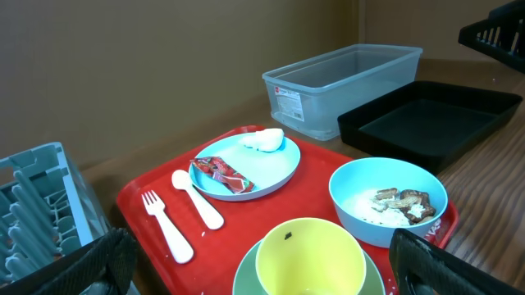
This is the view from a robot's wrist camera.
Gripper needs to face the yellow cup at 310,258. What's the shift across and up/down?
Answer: right by 4.1 cm / down by 11.2 cm
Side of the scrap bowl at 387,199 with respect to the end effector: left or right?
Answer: right
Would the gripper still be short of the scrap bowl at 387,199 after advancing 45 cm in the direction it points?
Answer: no
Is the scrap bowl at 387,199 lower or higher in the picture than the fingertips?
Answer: higher
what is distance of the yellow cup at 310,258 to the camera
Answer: 22.7 cm
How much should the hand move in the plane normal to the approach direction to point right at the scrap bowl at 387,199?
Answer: right by 15.3 cm / down by 12.7 cm
